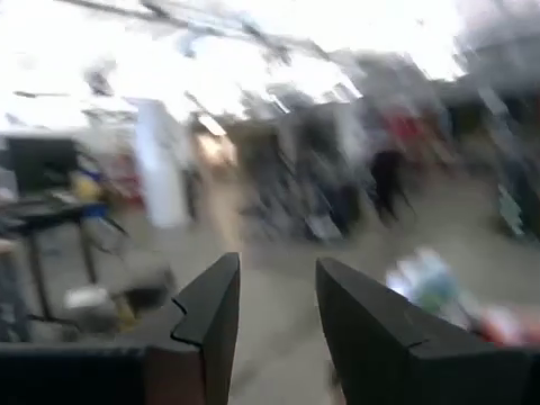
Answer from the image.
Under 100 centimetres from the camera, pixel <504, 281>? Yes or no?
no
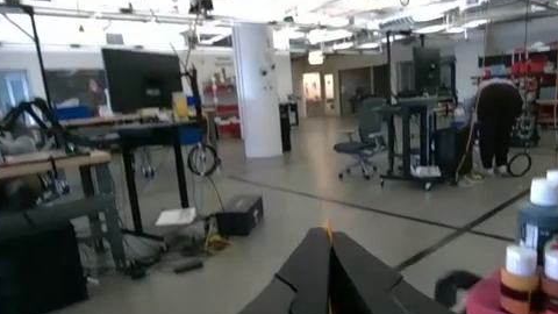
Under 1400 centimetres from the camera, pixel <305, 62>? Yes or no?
yes
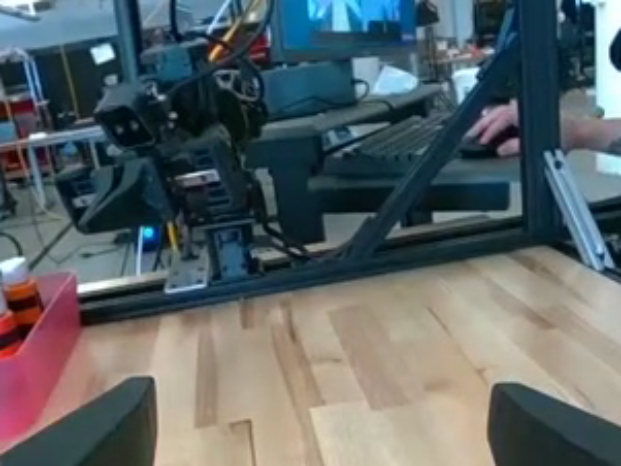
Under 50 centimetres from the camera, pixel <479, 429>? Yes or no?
yes
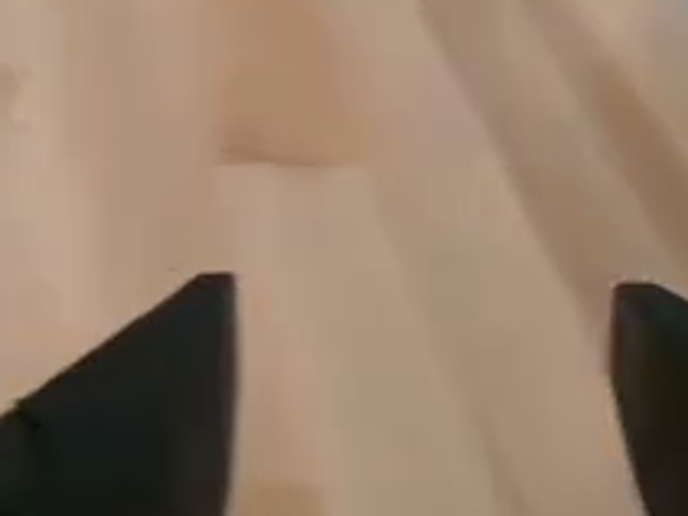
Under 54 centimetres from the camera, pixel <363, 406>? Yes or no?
yes
